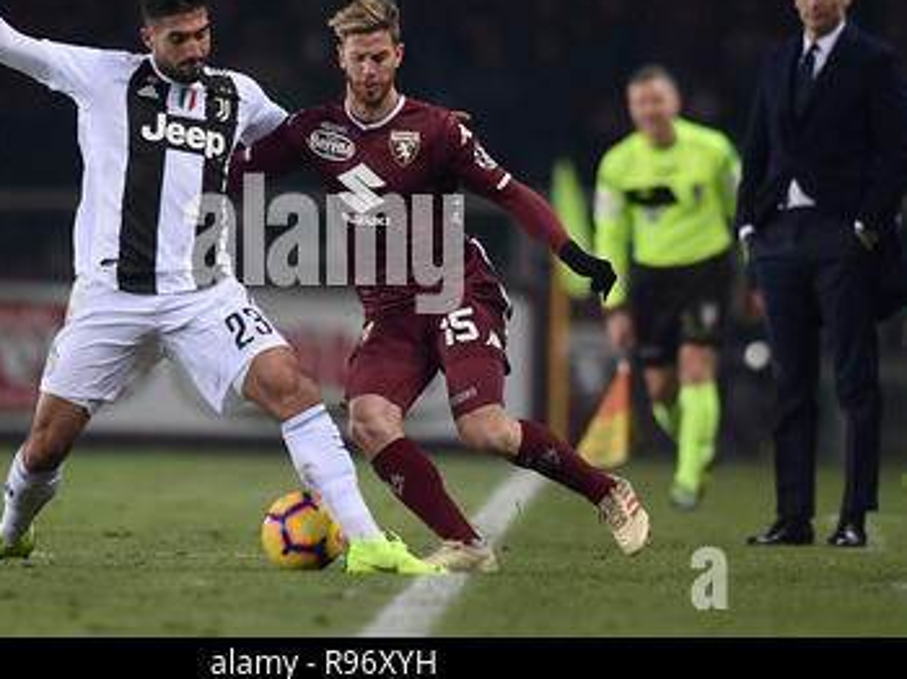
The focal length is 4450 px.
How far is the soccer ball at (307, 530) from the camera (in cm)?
1349.2
